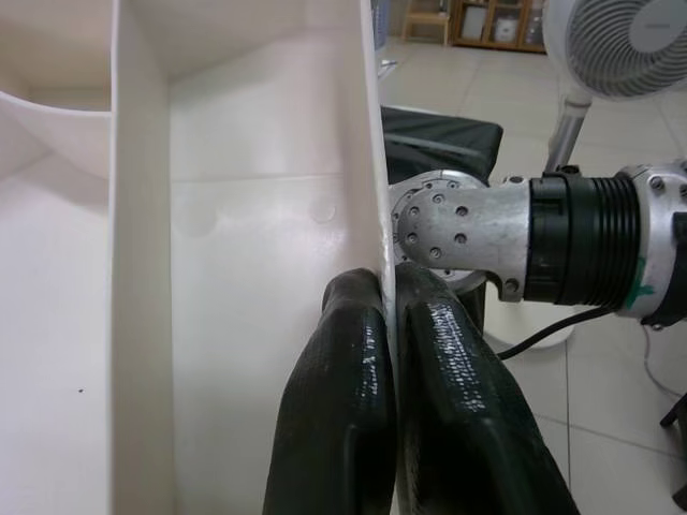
What's the distance to the spot at <616, 258> from the camera position?
19.3 cm
Which one is deeper in the image, the spot at <378, 317> or the spot at <26, 188>?
The spot at <26, 188>
Which sits in front relative to the camera, the spot at <458, 238> or the spot at <438, 368>?
The spot at <438, 368>
